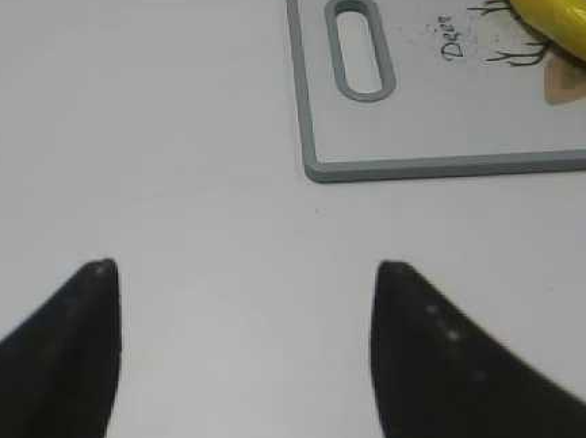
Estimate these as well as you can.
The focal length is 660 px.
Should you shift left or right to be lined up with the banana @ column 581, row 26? right
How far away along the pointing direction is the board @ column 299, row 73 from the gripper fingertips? About 35 cm along the axis.
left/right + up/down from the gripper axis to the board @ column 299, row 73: You'd move 4 cm right and 5 cm down.
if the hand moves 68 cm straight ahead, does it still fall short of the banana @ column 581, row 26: No
